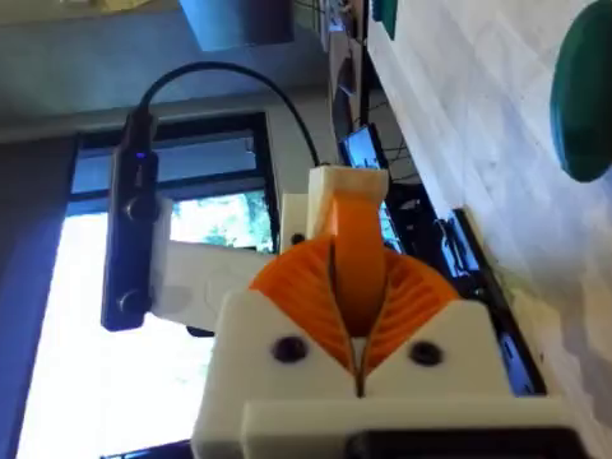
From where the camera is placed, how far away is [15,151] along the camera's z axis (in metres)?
3.201

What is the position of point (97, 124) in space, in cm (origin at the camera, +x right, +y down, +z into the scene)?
(-138.7, -70.7, 326.7)

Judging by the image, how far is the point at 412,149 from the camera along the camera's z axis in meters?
0.636

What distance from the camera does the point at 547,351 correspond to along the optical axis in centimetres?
34.4

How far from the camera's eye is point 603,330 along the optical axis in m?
0.270

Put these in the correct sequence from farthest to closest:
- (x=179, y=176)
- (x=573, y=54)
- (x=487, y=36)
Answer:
1. (x=179, y=176)
2. (x=487, y=36)
3. (x=573, y=54)

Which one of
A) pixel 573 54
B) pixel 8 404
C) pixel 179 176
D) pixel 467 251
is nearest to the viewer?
pixel 573 54

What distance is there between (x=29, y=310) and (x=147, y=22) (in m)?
1.715

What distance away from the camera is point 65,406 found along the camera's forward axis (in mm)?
2451

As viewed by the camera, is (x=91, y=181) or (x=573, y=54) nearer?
(x=573, y=54)

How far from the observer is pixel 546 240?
32.0 cm

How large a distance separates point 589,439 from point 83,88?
335.9 centimetres

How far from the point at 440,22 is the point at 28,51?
2.976 meters

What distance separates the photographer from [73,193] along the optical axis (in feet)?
10.474

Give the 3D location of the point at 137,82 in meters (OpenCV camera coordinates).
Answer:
(-1.079, -0.951, 3.111)

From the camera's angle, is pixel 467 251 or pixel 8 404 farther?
pixel 8 404

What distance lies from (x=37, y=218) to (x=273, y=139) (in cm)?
151.1

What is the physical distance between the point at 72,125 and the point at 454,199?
330.0 cm

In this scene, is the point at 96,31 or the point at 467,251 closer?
the point at 467,251

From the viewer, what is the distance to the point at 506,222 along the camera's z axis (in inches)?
14.94

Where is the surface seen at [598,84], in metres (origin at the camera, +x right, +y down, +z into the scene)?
(0.146, -0.073, 0.219)

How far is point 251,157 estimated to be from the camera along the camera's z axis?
3.272 meters

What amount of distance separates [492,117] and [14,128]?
11.753ft
